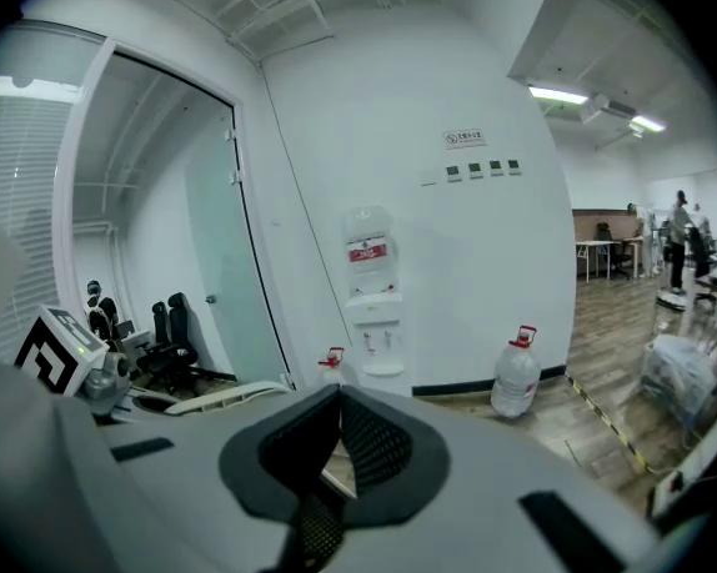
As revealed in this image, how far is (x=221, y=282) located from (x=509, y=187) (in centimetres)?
184.4

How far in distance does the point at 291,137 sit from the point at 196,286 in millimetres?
1491

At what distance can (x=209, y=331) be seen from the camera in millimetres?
1511

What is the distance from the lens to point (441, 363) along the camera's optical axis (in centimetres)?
109.5

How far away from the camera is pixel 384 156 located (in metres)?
0.924

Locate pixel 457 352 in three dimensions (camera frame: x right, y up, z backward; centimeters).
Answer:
(61.4, -40.0, -105.4)

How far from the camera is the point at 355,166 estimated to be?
96.7 cm

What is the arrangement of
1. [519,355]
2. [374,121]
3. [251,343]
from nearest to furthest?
1. [519,355]
2. [374,121]
3. [251,343]

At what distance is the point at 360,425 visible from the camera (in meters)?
0.082

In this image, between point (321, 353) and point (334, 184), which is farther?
point (321, 353)

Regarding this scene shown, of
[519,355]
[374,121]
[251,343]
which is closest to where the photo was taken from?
[519,355]

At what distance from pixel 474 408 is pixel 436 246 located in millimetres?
991

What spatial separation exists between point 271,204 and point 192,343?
1.911 m

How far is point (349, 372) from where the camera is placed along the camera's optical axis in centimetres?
101.2

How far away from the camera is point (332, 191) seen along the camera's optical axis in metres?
1.023

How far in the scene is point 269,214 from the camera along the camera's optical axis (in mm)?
1014

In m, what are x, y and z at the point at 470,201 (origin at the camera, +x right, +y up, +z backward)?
(0.585, 0.448, -0.877)

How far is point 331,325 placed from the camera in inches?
47.03

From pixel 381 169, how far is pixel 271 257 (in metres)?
0.783

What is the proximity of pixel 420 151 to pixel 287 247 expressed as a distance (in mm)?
937

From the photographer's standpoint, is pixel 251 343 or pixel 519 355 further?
pixel 251 343

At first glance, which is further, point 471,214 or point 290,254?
point 290,254

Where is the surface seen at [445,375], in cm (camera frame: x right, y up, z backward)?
(57.2, -57.1, -110.4)
